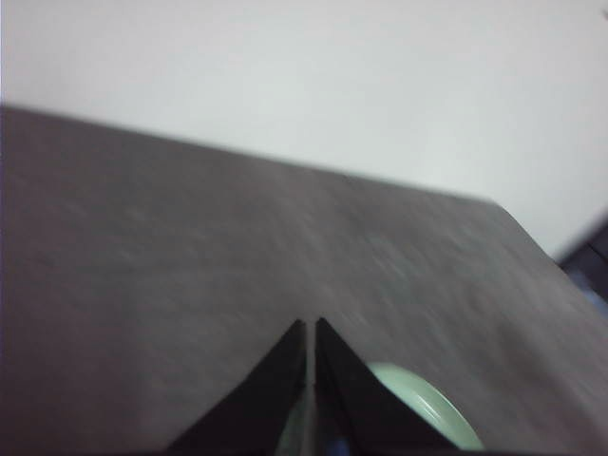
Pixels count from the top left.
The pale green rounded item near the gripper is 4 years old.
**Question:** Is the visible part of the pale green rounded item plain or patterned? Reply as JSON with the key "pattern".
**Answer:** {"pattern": "plain"}

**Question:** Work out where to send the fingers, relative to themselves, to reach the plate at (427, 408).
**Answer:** right: 13.5 cm, then down: 30.2 cm, then forward: 29.5 cm

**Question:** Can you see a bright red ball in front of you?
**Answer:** No, there isn't one.

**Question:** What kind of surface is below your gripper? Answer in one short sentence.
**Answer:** It is a broad, dark grey surface with a pale area behind it.

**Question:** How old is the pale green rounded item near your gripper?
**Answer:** 4 years

